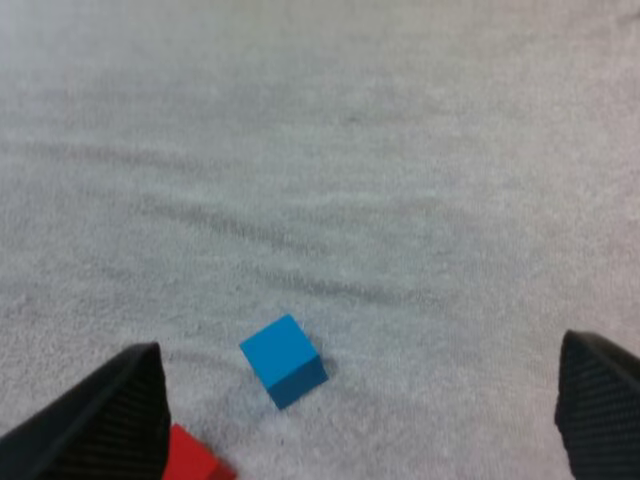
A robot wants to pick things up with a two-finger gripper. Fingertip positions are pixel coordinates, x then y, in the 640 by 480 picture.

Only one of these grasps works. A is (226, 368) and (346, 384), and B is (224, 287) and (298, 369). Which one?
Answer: A

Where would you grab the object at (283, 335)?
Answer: [[247, 394], [325, 341]]

